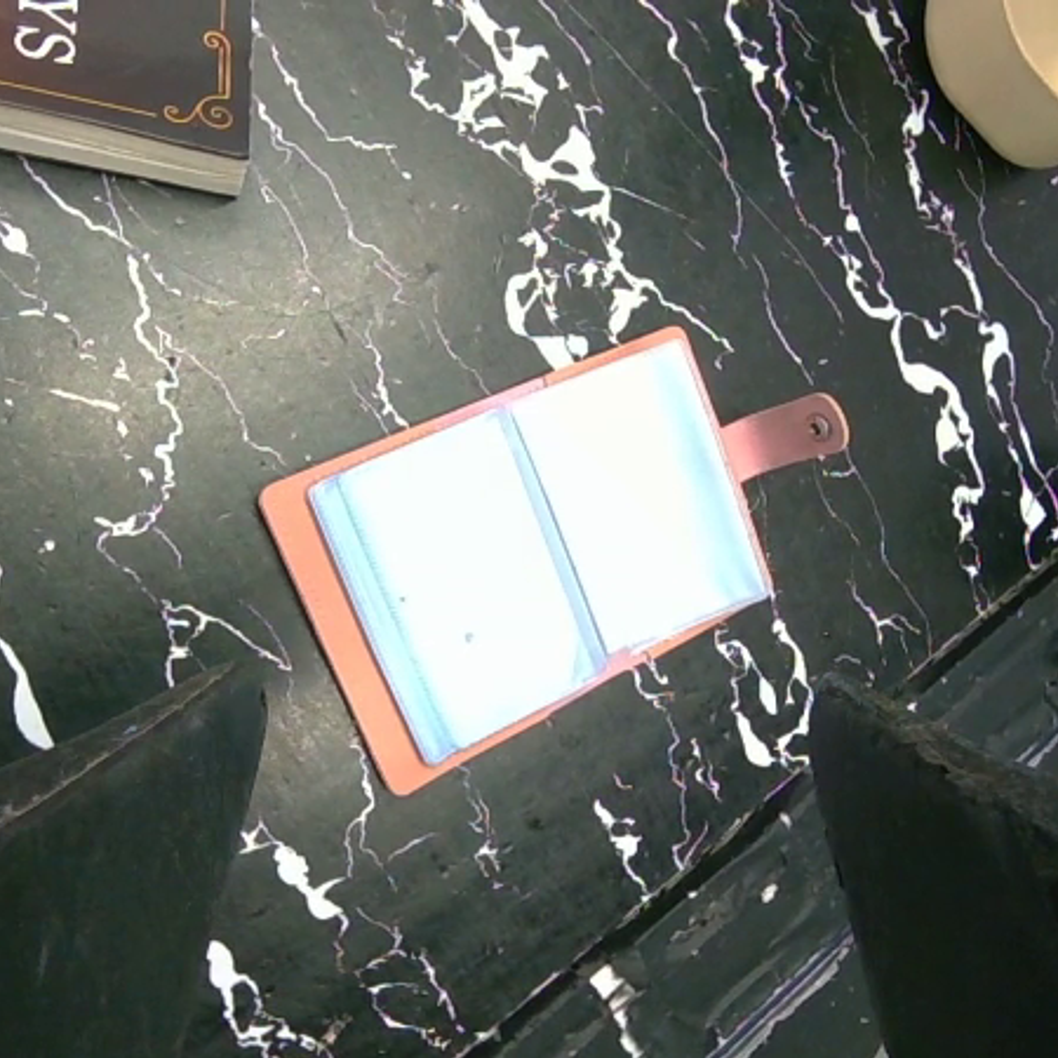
**Need the farther of the book near 45,71 and the small metal snap near 819,429 from the camera.**
the small metal snap

**What's the actual width across the card holder near 516,567? I need it in centimetres. No need to be exact. Say it as you would aloud.**
ten centimetres

**What's the distance from my viewpoint to the card holder near 516,567? I need it in centimetres. No need to be exact. Say it as you would aloud.**
thirty centimetres

**how long is the thing, the card holder near 516,567
I need it in centimetres. No need to be exact. Say it as you would aloud.**
nineteen centimetres

